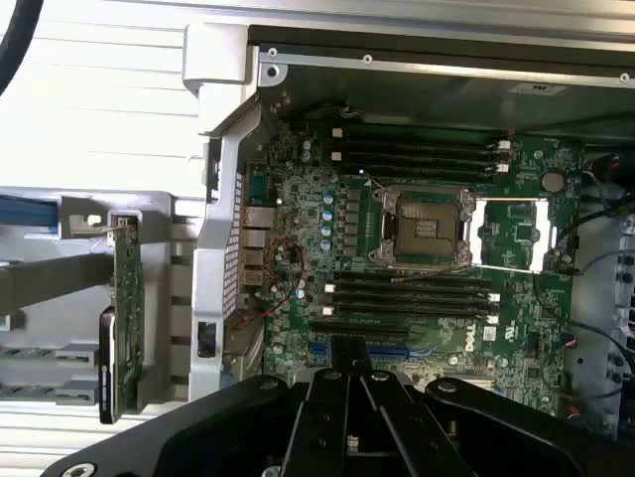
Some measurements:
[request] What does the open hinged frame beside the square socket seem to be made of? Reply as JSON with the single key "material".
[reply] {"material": "metal"}
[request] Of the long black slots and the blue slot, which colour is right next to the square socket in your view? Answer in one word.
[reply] Black
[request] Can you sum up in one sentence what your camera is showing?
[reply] My black gripper is above an open computer case with a green Dell motherboard inside, and to the left a circuit card stands upright in a grey holder on a pale slatted surface.
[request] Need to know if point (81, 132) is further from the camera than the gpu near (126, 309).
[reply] Yep.
